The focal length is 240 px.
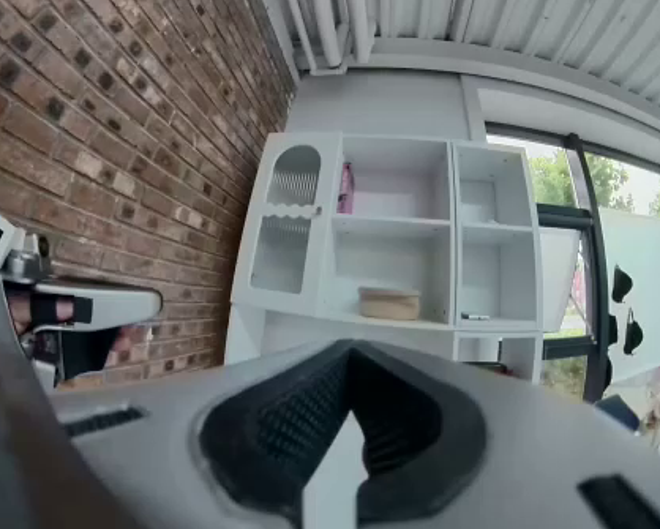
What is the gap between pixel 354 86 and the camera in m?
1.199

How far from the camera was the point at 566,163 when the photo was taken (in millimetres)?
1213

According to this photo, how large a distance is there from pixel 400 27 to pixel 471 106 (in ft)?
2.236

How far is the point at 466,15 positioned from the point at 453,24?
0.110 meters

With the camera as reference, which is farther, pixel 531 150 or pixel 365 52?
pixel 531 150

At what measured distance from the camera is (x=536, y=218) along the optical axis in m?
0.615

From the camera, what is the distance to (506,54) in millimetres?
919

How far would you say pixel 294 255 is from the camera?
816mm

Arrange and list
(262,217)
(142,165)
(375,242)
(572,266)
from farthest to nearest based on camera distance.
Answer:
1. (572,266)
2. (375,242)
3. (262,217)
4. (142,165)

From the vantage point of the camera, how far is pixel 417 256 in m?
0.917

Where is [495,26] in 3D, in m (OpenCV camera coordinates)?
(0.968, -1.417, 0.788)

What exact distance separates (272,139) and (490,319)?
0.996 meters

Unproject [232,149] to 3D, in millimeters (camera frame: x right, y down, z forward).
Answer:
(-386, -431, 833)

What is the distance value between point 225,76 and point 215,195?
433 mm

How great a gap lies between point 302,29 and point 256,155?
65.8 cm

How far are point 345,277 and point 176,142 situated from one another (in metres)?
0.751

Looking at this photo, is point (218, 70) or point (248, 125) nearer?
point (218, 70)

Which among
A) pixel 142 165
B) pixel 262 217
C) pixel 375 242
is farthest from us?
pixel 375 242

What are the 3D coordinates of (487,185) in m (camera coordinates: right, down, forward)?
(0.707, -0.342, 0.893)

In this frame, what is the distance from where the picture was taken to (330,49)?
88.8cm

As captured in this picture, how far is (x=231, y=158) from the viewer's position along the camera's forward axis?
2.749 feet

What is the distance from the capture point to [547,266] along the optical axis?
3.856 ft
